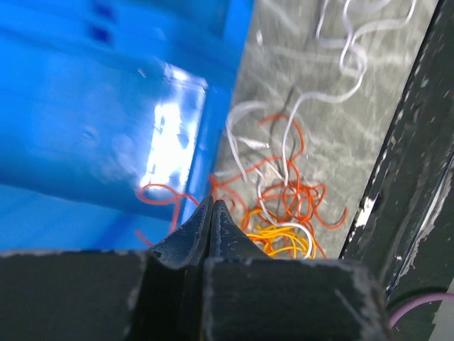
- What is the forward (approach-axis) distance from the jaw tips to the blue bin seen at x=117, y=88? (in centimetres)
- 12.1 centimetres along the approach axis.
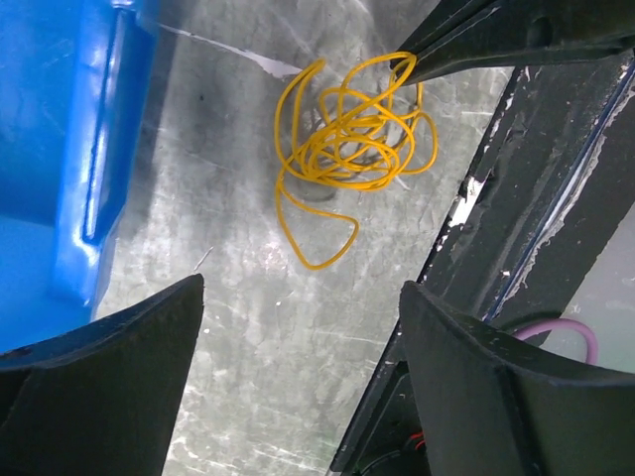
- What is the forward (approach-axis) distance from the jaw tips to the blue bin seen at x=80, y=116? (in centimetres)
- 1.9 centimetres along the approach axis.
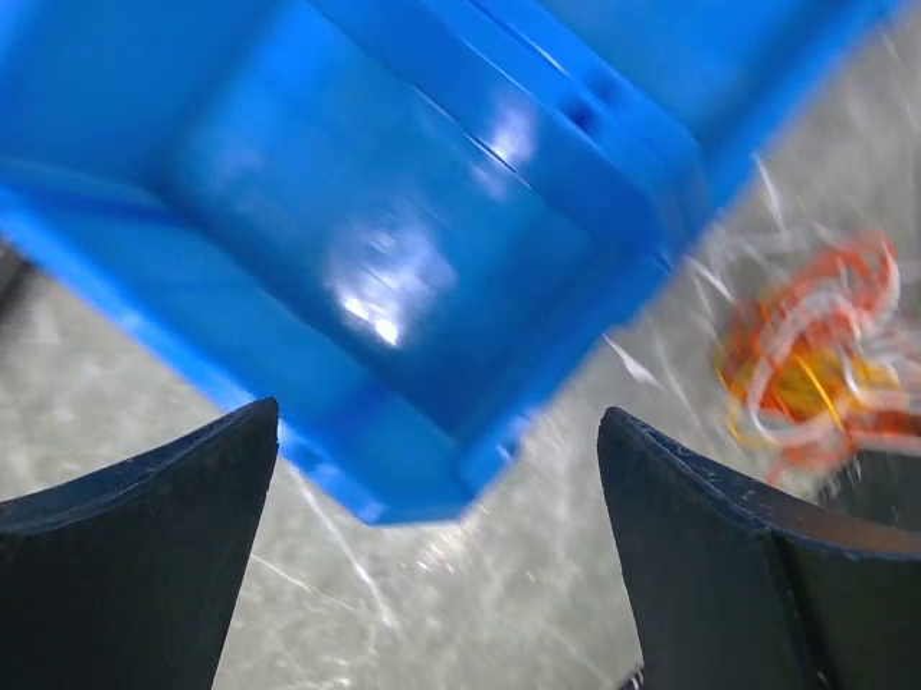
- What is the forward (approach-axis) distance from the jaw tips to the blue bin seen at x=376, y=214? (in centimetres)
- 15.3 centimetres along the approach axis.
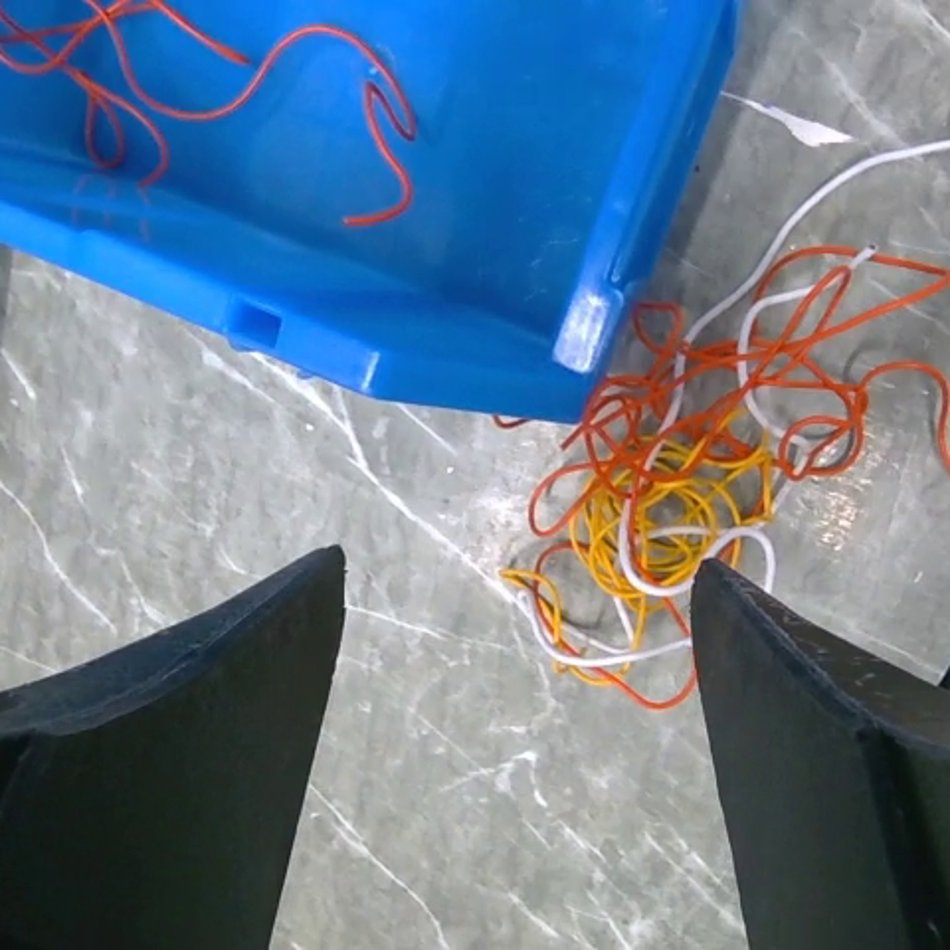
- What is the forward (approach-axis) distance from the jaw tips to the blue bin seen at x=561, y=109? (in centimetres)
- 17.0 centimetres along the approach axis.
